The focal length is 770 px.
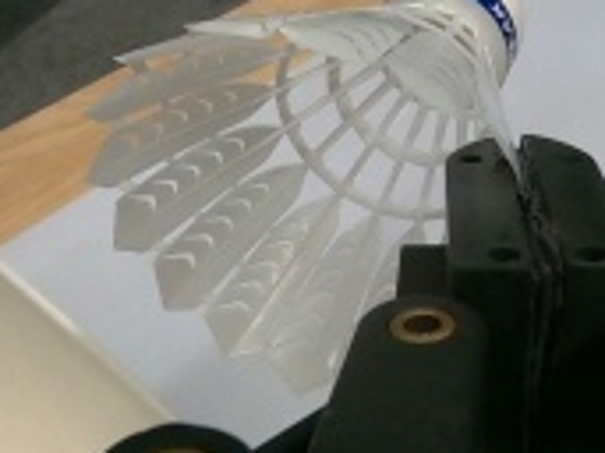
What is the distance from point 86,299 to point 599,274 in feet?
1.055

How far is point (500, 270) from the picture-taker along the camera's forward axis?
0.258ft

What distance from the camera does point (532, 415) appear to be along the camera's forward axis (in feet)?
0.266

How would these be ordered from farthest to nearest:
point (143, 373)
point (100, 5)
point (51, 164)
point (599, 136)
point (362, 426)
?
point (100, 5)
point (51, 164)
point (599, 136)
point (143, 373)
point (362, 426)

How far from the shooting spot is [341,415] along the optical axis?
0.063 meters

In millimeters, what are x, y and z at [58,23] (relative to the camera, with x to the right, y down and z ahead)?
(-474, -404, 1603)

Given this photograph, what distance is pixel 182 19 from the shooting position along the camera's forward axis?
5.221 feet

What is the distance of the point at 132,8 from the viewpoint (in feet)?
5.323

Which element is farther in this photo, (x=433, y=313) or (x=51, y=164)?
(x=51, y=164)

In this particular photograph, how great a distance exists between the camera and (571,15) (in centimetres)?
49.5

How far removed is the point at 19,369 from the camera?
0.248m

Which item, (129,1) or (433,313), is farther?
(129,1)

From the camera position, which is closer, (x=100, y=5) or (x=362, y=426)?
(x=362, y=426)

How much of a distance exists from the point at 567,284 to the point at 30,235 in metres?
0.358

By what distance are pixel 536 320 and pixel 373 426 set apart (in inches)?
1.03

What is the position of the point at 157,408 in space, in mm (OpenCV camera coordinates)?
(-27, 36, 161)

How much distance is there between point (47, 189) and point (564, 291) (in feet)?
1.333

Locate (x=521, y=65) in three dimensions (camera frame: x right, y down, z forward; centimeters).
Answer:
(13.7, -10.1, 46.3)

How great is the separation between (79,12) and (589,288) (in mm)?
1677

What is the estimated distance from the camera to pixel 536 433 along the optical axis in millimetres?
82

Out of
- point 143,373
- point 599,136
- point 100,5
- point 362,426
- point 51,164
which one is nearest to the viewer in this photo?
point 362,426

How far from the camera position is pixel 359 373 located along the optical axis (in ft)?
0.221
